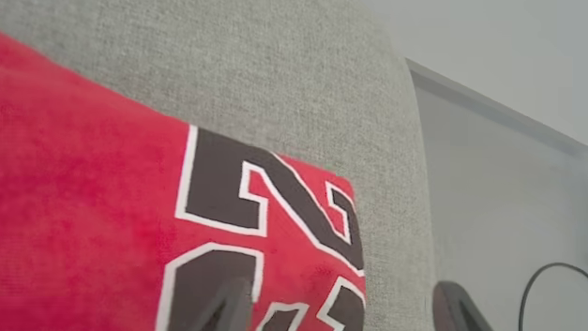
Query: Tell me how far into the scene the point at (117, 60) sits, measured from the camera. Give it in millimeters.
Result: 208 millimeters
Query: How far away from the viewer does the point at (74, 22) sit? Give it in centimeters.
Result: 20.8 centimeters
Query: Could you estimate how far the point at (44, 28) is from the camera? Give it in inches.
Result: 7.9 inches
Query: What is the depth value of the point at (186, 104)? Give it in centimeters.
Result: 21.4 centimeters
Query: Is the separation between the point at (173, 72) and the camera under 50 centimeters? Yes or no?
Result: yes
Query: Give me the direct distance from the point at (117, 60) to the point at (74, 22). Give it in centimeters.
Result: 2.3 centimeters
